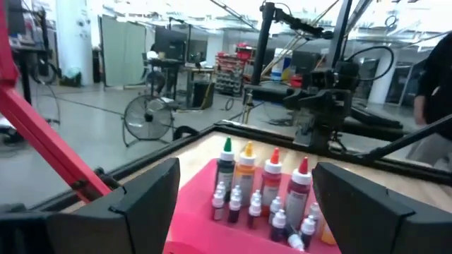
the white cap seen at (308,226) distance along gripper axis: 156 millimeters
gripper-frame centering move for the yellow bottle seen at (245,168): right by 21 millimeters and down by 154 millimeters
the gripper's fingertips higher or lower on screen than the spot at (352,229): higher
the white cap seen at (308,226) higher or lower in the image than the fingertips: lower
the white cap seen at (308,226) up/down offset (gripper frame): down by 180 millimeters
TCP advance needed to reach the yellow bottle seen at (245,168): 271 millimeters
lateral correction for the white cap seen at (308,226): right by 101 millimeters
